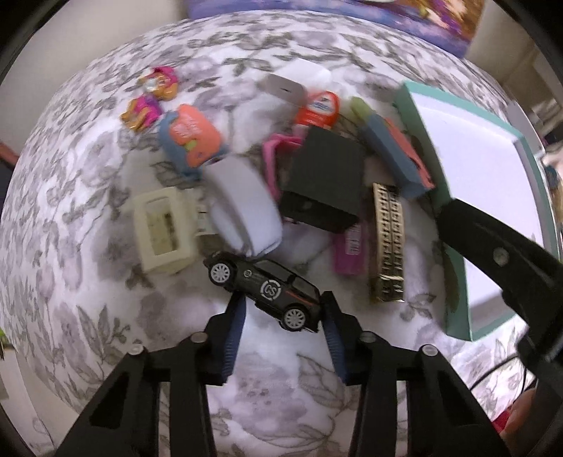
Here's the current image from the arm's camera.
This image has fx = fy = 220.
Give me the direct distance from the point at column 152, row 80 to the point at column 459, row 211.
(1) 13.6 cm
(2) 25.6 cm
2
If I'm looking through this camera, how far away is the point at column 147, row 335?
(1) 59.5 cm
(2) 21.2 cm
(3) 35.5 cm
(4) 12.7 cm
4
Along the viewing direction, how far away is the point at column 195, row 238?
(1) 24.4 cm
(2) 44.9 cm
(3) 82.5 cm
(4) 13.3 cm
4
camera to the point at column 227, row 324 distance pls
(1) 8.8 cm
(2) 4.4 cm
(3) 6.3 cm
1
Work out whether the point at column 275, row 112 or the point at column 459, row 211 is the more distant one.
(1) the point at column 275, row 112
(2) the point at column 459, row 211
1
distance from the point at column 147, row 335 to the point at column 187, row 243?
(1) 8.2 cm
(2) 5.3 cm
1
Measure the point at column 275, row 112 to the point at column 195, row 238, straight line.
(1) 12.2 cm
(2) 23.9 cm
1
